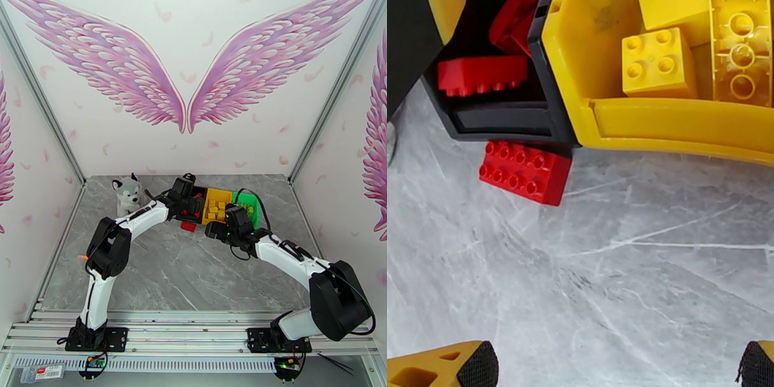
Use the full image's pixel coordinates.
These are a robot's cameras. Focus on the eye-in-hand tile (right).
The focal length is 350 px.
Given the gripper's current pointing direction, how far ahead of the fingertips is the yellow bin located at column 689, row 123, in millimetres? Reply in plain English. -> To be level with the yellow bin located at column 689, row 123, the gripper must still advance 91 millimeters.
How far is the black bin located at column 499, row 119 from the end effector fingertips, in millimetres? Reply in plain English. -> The black bin located at column 499, row 119 sits 169 millimeters from the gripper's fingertips.
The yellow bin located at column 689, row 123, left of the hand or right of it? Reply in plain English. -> The yellow bin located at column 689, row 123 is positioned to the gripper's right.
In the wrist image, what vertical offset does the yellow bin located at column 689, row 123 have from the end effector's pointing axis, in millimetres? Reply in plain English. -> In the eye-in-hand camera, the up/down gap between the gripper's aim and the yellow bin located at column 689, row 123 is 41 millimeters up.
